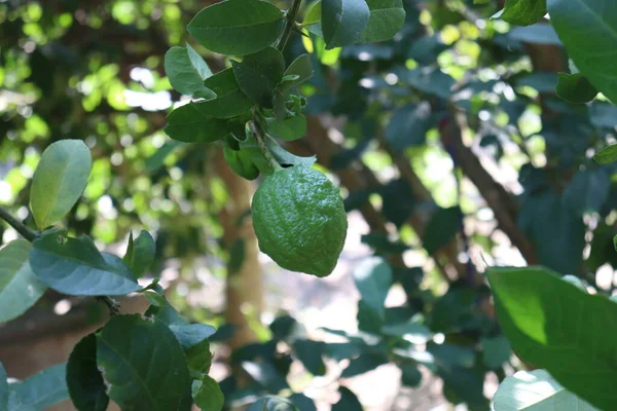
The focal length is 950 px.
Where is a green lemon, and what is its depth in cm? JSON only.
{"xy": [300, 220], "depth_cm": 61.1}
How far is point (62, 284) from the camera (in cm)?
60.2
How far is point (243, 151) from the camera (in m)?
0.655
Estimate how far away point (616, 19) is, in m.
0.492
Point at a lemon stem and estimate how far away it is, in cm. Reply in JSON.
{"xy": [264, 147], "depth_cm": 63.6}
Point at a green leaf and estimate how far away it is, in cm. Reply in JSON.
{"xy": [79, 266], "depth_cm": 61.7}
